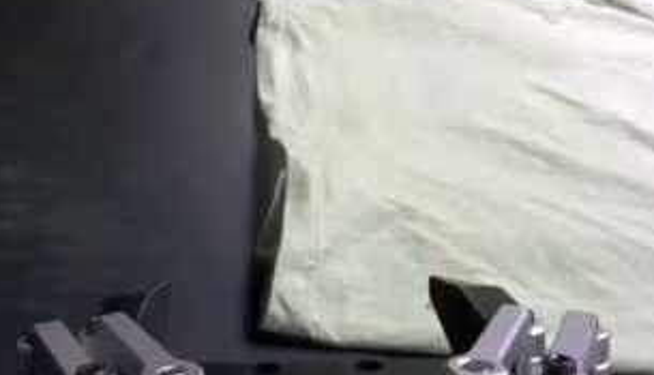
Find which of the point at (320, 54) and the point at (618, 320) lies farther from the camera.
The point at (320, 54)

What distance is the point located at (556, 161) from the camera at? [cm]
Roughly 39.4cm

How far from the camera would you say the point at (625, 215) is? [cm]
Roughly 36.5cm

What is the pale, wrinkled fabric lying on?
A dark, flat surface

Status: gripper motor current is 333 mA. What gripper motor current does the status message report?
333 mA

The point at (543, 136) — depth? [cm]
Roughly 41.8cm

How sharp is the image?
The image is rather soft and blurry, with little fine detail.

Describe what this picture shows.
A pale, wrinkled piece of fabric lies on a dark surface, with metal and black gripper parts visible along the bottom edge.

